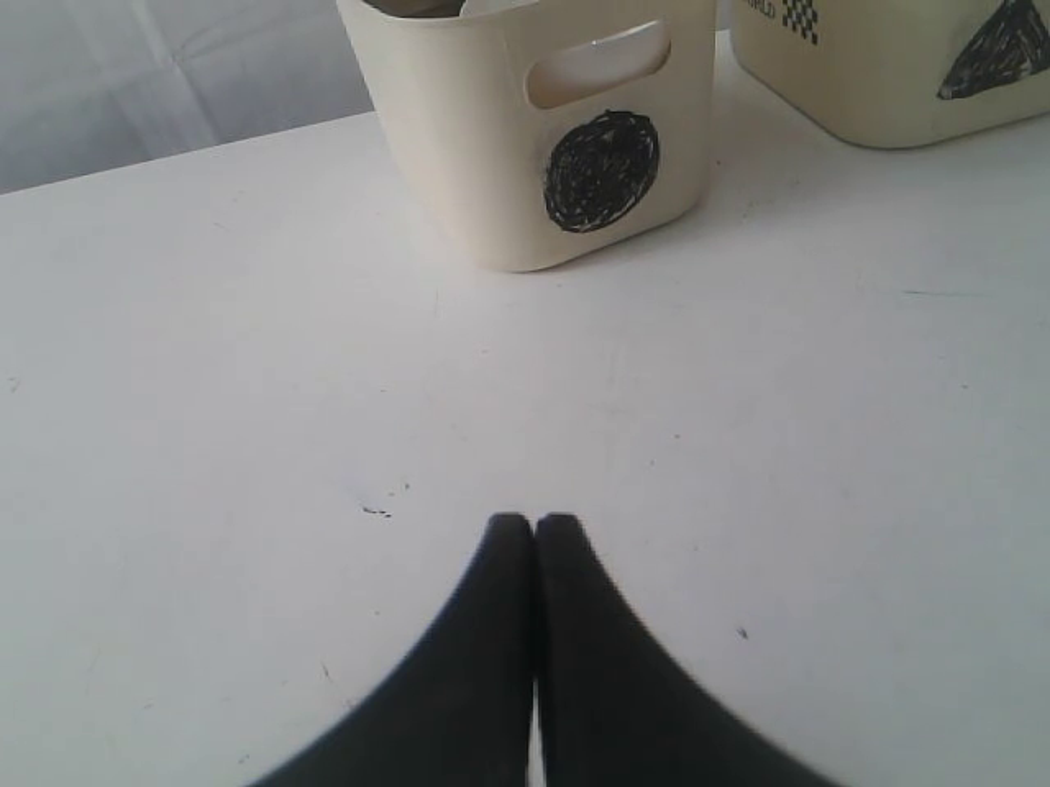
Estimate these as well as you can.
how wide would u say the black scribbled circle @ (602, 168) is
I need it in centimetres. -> Probably around 7 centimetres.
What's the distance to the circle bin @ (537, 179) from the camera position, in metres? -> Estimated at 0.42 metres.
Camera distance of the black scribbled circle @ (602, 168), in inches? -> It's roughly 17 inches from the lens.
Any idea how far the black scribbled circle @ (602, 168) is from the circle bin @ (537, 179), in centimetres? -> It's about 4 centimetres.
